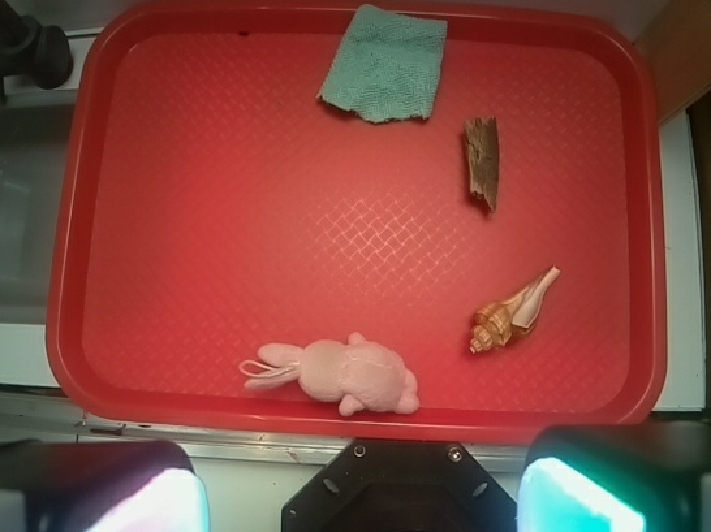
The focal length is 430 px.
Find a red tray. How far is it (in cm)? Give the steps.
Position in the image: (214, 185)
Edge pixels: (63, 201), (662, 234)
Apparent size = sqrt((662 - 63)^2 + (234 - 201)^2) = 600 px
Physical size: about 41.9 cm
Depth = focal length * physical size / apparent size = 430 * 41.9 / 600 = 30.0 cm
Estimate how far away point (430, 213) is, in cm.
30.3
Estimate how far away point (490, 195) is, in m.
0.290
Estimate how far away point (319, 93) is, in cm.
30.7
